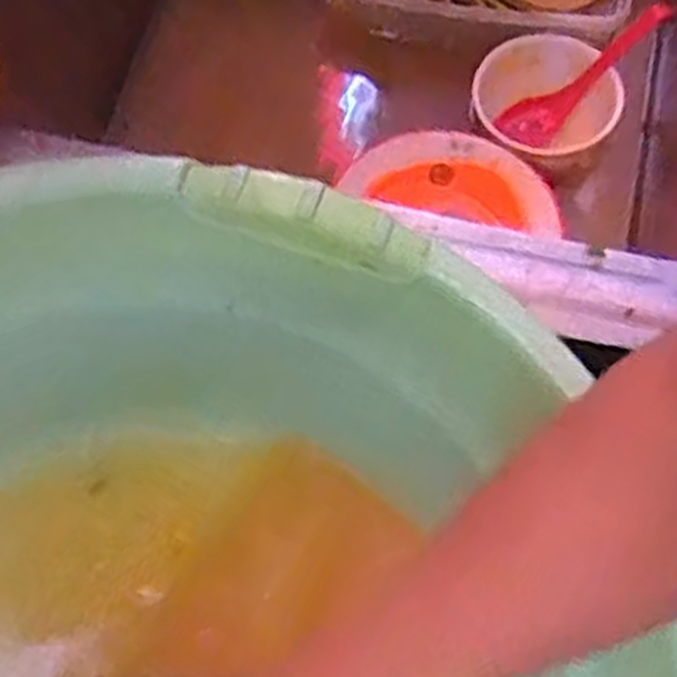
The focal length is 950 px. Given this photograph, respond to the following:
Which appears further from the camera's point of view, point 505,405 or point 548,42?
point 548,42

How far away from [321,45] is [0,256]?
0.43 metres

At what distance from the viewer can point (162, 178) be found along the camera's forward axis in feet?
1.41

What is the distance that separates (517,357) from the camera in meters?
0.42

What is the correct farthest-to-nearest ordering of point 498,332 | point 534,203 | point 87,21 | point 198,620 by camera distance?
1. point 87,21
2. point 534,203
3. point 198,620
4. point 498,332

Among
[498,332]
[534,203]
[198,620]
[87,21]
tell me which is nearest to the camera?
[498,332]

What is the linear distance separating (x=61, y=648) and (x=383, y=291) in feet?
0.89

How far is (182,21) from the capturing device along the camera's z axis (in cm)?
77.8

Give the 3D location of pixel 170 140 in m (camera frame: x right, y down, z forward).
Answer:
(-0.141, -0.166, 0.801)

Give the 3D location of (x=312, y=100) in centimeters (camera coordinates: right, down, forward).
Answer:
(-2.3, -20.6, 81.7)

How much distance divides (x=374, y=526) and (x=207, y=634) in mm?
101

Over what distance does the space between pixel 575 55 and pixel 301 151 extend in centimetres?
24.7

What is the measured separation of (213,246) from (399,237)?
90 millimetres

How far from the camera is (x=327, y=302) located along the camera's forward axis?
467mm

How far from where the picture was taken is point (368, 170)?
72.6 cm

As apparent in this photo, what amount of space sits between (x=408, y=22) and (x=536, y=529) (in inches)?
20.38

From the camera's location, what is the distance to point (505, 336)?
421 millimetres

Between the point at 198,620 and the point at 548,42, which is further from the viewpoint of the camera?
the point at 548,42

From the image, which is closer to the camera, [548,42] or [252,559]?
[252,559]

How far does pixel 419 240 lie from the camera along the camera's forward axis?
430 mm

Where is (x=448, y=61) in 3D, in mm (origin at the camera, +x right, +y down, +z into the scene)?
(88, -222, 748)

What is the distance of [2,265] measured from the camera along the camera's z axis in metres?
0.45

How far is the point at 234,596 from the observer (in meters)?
0.51
